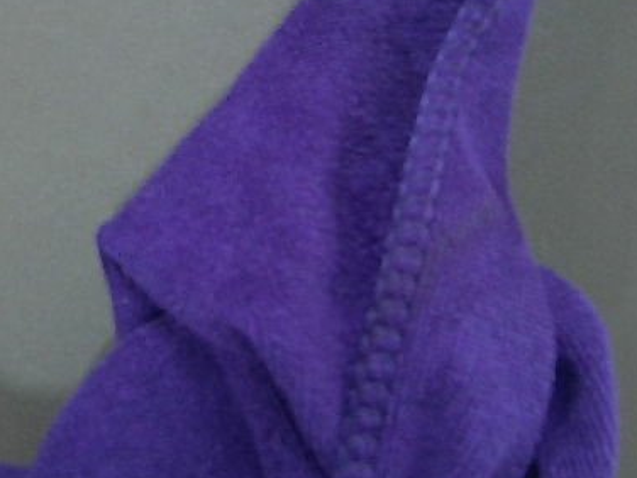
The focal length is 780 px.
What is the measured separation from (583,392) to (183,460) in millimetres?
64

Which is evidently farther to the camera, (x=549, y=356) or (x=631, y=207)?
(x=631, y=207)

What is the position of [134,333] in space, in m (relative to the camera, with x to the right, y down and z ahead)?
(-0.030, 0.016, 0.130)

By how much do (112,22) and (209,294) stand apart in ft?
0.188

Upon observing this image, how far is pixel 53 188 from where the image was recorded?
0.146 m

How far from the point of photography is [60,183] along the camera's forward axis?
0.146 meters

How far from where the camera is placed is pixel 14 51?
0.145 meters

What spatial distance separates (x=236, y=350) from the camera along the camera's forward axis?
0.119 m

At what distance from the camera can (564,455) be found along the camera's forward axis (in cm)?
12.3

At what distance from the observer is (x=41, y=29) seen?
14.4 centimetres

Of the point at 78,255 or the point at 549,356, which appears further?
the point at 78,255

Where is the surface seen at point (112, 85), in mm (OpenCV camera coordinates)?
(-38, -28, 145)

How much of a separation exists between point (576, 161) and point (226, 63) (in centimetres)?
6.8

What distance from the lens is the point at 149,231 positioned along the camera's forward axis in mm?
130

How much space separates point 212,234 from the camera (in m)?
0.126

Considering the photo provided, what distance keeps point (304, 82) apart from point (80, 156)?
4.5cm

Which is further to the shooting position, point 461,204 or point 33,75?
point 33,75

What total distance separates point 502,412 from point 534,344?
0.49 inches

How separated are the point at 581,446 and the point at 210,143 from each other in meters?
0.078

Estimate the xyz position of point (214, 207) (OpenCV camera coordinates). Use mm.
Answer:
(-17, -5, 128)

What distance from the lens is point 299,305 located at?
0.391 ft
